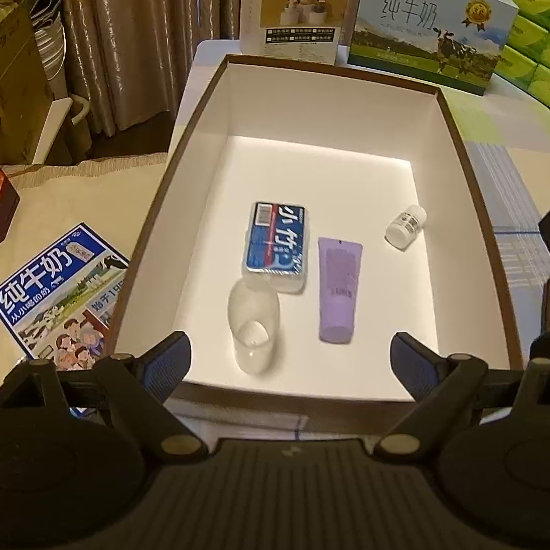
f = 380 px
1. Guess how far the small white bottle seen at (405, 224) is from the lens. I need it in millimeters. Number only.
368
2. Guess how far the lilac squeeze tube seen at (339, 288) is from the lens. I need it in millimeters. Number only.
319
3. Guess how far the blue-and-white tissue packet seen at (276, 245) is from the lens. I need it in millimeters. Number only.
330
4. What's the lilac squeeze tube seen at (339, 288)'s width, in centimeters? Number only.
3.4
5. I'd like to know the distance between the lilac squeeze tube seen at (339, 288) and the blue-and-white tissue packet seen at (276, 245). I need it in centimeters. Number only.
6.6
